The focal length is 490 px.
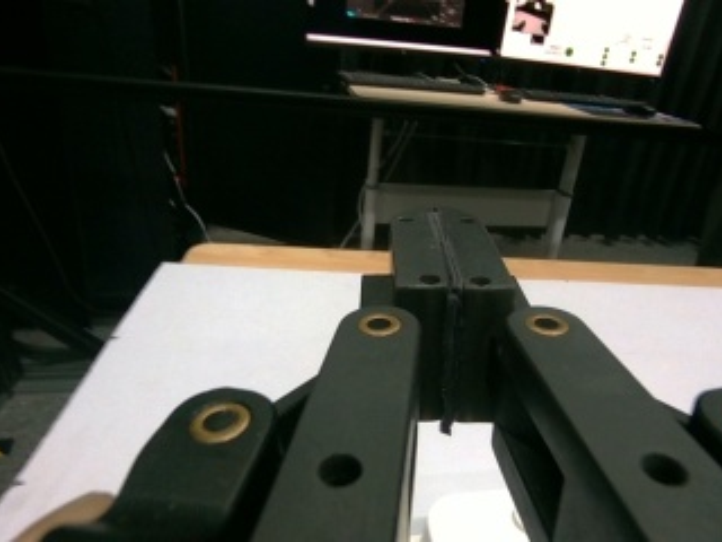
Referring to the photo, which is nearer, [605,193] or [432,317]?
[432,317]

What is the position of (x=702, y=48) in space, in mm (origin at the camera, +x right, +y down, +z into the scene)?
(1638, -1067, 2211)

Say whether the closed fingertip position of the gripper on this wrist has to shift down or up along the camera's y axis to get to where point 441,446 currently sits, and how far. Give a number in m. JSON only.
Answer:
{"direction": "down", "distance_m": 0.096}

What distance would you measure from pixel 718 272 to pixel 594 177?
2021 mm

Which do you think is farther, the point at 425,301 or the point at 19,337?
the point at 19,337

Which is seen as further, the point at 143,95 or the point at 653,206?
the point at 653,206

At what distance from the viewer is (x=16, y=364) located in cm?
134.4

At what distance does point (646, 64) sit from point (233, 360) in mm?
1880

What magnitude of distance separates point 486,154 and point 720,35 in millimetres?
1264

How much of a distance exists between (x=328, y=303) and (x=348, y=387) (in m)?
0.369

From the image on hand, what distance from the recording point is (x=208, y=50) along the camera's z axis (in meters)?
1.778

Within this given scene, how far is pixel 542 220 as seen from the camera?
1928 millimetres

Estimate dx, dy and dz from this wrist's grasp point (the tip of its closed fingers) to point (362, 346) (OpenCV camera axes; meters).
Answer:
(-0.018, 0.005, -0.039)

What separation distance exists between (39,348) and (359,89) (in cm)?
119.0

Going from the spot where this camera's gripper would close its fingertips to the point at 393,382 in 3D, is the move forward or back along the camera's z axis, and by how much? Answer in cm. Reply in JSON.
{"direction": "back", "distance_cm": 4.7}

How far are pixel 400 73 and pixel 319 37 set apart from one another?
0.320 meters

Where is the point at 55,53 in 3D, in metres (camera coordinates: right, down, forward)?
(-0.771, -0.552, 1.282)

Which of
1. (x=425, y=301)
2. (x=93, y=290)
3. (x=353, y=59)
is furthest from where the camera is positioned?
(x=353, y=59)

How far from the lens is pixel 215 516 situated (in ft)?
0.160

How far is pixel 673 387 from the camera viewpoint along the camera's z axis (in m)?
0.358

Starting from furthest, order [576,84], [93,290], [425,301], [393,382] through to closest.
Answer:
[576,84], [93,290], [425,301], [393,382]

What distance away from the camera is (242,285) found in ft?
1.470

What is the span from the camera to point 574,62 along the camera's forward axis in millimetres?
1630

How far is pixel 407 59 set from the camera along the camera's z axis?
169.6cm

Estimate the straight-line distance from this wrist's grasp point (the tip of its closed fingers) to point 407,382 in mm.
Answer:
49

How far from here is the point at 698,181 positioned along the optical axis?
249.3 cm

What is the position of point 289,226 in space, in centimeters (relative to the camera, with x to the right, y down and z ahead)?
(-29.6, -18.6, 209.0)
